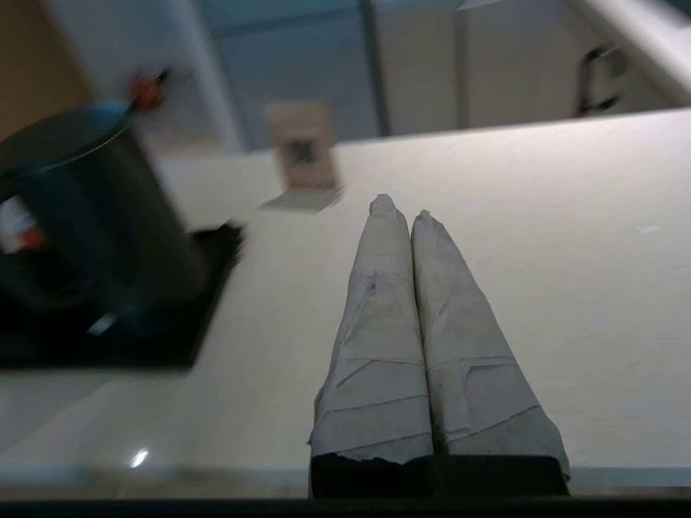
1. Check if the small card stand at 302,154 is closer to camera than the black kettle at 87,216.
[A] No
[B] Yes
A
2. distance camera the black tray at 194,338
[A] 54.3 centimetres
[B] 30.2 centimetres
A
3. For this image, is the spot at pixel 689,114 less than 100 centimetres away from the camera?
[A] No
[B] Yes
B
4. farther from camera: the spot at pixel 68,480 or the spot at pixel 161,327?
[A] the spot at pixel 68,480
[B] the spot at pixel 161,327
B
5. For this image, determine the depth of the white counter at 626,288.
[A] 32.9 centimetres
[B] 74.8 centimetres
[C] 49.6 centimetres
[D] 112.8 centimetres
C
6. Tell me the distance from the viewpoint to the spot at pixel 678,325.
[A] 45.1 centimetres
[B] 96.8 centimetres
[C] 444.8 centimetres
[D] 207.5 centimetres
A
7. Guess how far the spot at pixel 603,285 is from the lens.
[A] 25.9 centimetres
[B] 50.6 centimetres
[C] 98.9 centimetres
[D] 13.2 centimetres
B
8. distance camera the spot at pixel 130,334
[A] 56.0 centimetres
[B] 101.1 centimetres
A
